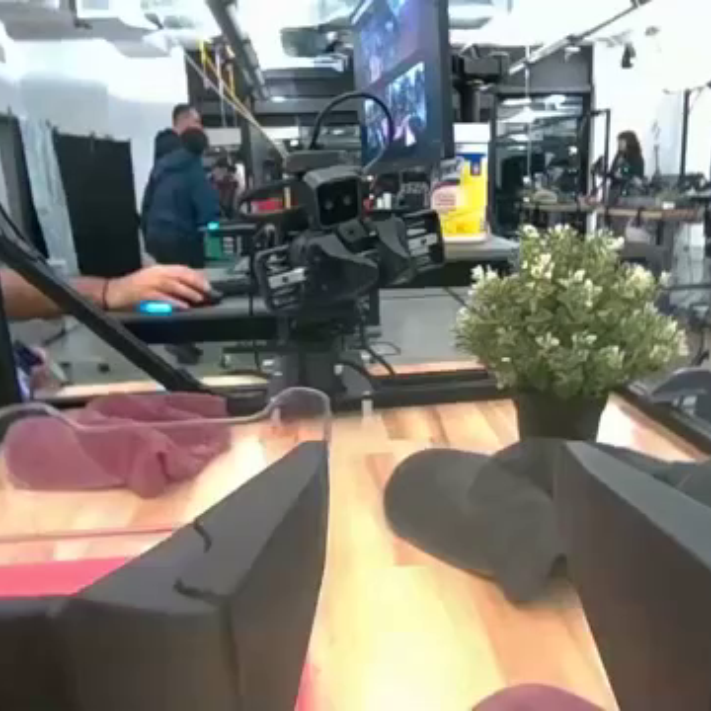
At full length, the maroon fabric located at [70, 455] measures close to 21 centimetres.
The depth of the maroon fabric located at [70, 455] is 60 centimetres.
